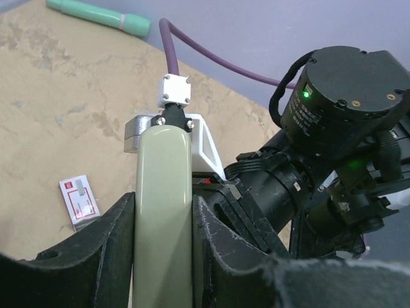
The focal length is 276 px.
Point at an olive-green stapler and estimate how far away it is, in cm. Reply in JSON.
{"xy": [161, 160], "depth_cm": 12.7}
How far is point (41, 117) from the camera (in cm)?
45.5
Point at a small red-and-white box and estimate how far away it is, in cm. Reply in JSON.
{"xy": [78, 201], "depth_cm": 38.5}
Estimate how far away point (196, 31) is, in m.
0.646
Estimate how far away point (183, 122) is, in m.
0.173
